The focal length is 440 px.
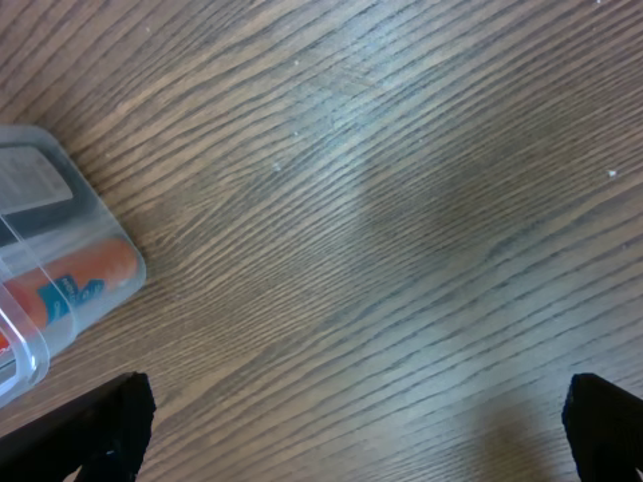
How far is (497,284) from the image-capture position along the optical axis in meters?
0.230

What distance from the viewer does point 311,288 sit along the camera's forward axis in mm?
255

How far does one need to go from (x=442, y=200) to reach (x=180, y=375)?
0.206m

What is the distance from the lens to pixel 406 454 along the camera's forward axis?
276mm

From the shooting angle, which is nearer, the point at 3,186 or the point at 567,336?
the point at 3,186

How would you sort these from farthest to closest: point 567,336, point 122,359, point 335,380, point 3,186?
point 122,359, point 335,380, point 567,336, point 3,186

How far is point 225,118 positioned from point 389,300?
135 mm

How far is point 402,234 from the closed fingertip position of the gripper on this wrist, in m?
0.149

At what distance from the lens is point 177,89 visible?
23.7cm

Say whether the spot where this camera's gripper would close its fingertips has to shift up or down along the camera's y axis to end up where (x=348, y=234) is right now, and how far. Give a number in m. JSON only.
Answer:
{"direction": "up", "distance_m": 0.038}

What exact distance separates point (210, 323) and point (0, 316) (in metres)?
0.119

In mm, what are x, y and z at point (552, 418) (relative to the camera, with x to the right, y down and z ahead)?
(136, 105, 246)

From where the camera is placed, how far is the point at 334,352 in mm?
265

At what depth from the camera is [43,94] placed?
256mm

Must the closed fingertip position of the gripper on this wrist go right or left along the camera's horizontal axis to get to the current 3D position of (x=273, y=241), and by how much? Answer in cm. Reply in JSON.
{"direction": "left", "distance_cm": 3.3}

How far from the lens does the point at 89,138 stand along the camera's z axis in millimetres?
258

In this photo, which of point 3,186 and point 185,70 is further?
point 185,70

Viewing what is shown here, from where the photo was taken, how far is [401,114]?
0.215 m

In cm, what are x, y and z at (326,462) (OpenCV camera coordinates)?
(0.4, 14.9, 29.2)

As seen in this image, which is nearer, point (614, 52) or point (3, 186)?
point (614, 52)

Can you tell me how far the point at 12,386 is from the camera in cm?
18.9

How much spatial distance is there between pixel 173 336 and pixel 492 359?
0.198m

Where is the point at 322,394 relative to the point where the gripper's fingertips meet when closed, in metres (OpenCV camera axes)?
(-0.006, 0.063, 0.181)

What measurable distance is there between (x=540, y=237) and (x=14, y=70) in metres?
0.304

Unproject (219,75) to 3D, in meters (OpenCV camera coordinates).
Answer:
(-0.053, -0.086, 0.230)

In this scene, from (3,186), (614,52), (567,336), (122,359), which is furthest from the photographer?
(122,359)

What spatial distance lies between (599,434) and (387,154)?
0.547ft
